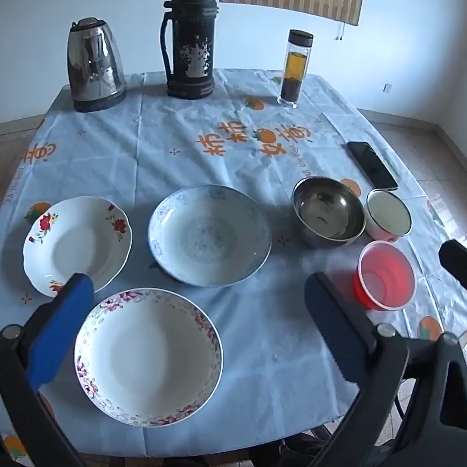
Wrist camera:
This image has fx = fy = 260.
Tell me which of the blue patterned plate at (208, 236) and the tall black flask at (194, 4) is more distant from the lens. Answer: The tall black flask lies farther out.
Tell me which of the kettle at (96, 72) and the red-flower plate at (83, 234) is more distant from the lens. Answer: The kettle lies farther out.
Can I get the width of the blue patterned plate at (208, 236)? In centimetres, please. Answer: 18.0 centimetres wide.
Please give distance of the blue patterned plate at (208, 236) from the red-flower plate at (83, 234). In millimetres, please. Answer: Roughly 201 millimetres.
